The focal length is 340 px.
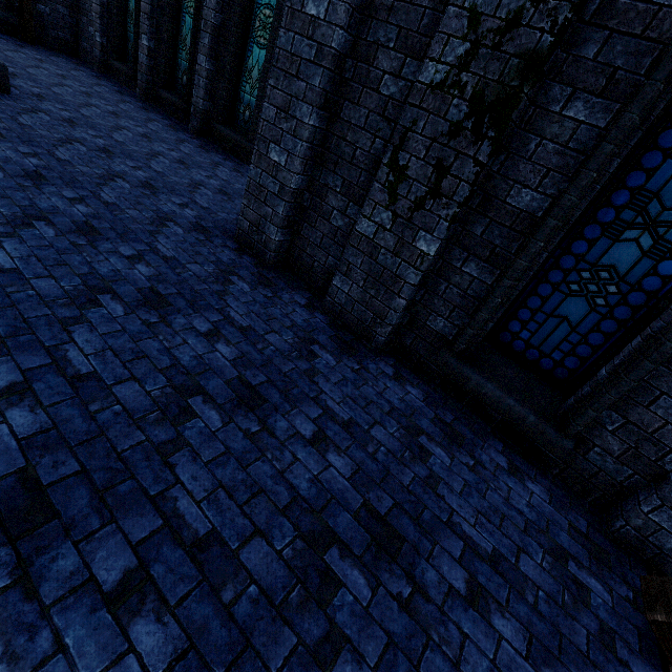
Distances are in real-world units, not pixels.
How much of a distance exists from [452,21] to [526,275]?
2.30m

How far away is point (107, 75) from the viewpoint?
12.2m

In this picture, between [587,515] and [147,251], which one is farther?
[147,251]

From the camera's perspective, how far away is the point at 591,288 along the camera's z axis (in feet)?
11.1

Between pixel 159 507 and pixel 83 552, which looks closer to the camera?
pixel 83 552

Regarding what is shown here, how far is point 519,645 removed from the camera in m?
2.13

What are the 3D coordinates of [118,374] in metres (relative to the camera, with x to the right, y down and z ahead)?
(-1.68, 0.30, 2.59)

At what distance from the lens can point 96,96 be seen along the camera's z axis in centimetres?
912

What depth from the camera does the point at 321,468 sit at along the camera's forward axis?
103 inches

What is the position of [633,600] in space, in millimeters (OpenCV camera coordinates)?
(2417, 2144, 2729)

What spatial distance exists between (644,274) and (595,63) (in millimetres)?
1835

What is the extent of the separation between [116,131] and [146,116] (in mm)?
2849

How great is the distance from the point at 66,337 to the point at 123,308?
22.9 inches

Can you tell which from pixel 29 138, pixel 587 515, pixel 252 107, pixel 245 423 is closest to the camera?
pixel 245 423

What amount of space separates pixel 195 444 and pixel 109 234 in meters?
3.14

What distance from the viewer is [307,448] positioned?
2.70 m

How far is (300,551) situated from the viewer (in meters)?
2.08

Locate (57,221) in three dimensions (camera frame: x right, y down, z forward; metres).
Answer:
(-3.22, -1.33, 3.88)

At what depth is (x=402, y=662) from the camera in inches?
72.4

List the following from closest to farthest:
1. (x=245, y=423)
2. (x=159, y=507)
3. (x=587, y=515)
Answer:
(x=159, y=507)
(x=245, y=423)
(x=587, y=515)

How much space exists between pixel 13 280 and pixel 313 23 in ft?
12.8

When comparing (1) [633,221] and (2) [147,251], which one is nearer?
(1) [633,221]

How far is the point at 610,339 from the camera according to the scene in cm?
339
